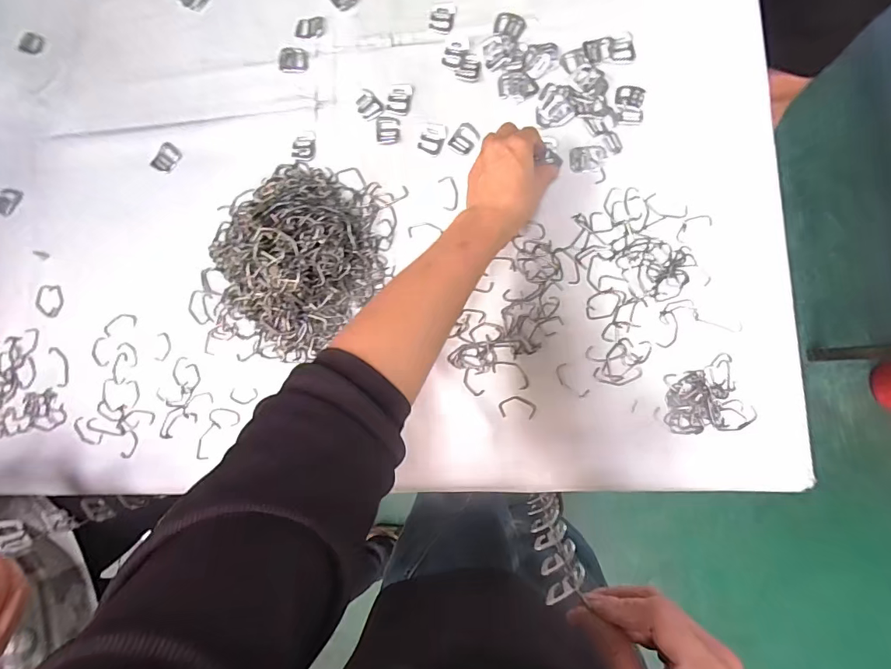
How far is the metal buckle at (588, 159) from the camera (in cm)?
45.3
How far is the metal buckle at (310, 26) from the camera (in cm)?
50.4
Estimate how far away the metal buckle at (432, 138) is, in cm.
47.2
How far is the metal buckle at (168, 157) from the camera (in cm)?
50.6
